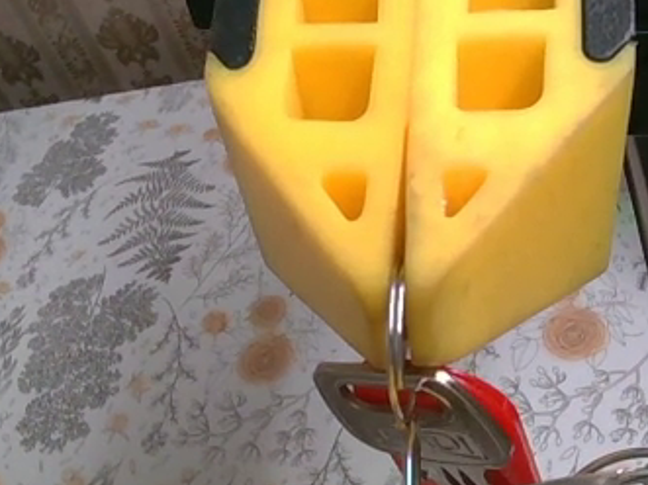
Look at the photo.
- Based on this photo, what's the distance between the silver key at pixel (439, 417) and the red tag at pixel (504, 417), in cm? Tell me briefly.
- Estimated: 0.9 cm.
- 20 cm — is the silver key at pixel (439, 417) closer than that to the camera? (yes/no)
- yes
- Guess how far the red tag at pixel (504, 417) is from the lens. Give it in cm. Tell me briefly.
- 9.2 cm or so.
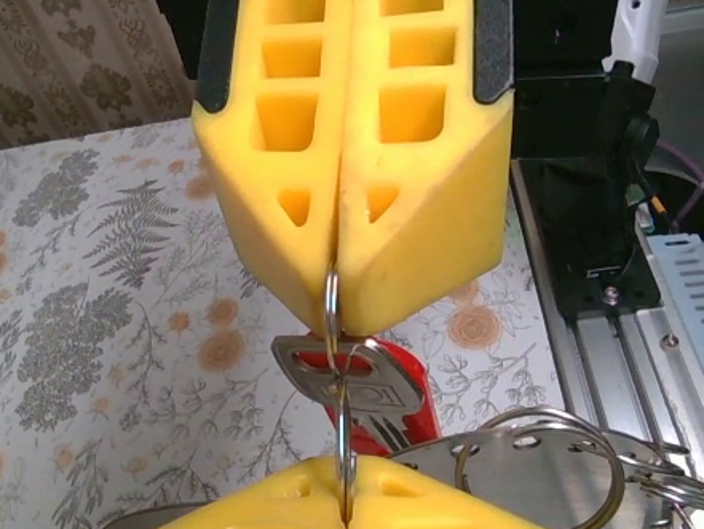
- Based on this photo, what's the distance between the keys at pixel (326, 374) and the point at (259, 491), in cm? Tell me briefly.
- Estimated: 2.4 cm.
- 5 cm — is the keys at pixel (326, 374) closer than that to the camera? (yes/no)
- no
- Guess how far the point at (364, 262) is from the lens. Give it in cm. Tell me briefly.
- 8.5 cm or so.
